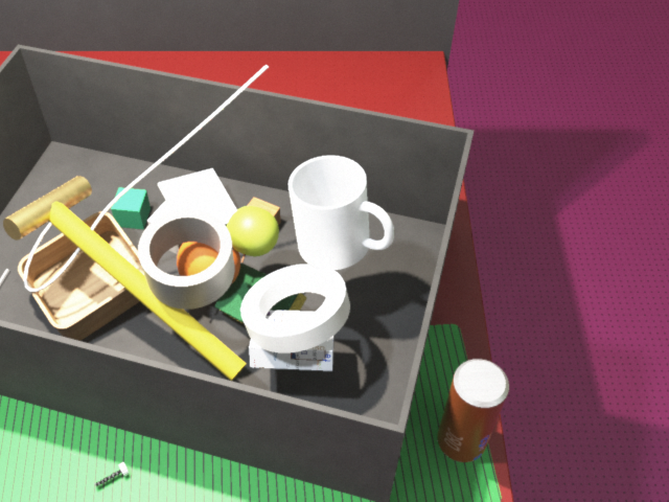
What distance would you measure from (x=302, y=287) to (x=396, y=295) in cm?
16.0

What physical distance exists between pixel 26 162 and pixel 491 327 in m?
1.262

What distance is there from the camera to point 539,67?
103.97 inches

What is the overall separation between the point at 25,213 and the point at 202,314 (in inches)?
9.57

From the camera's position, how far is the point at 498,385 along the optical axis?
777mm

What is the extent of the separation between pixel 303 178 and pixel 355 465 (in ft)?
0.997

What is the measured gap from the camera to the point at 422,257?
1.038 m

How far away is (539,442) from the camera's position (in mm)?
1817

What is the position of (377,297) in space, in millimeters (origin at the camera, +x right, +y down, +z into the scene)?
(54, 58, 997)

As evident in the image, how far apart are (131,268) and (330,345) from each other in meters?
0.236

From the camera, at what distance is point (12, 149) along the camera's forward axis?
1058 millimetres

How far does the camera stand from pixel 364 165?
102.8 centimetres

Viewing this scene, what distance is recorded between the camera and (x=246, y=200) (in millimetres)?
1093

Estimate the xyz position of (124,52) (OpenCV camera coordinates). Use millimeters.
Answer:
(-344, -325, 1293)

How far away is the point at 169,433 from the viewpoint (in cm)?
84.9

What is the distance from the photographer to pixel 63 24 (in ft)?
4.111

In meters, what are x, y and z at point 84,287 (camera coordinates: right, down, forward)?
(-0.310, 0.045, 0.972)
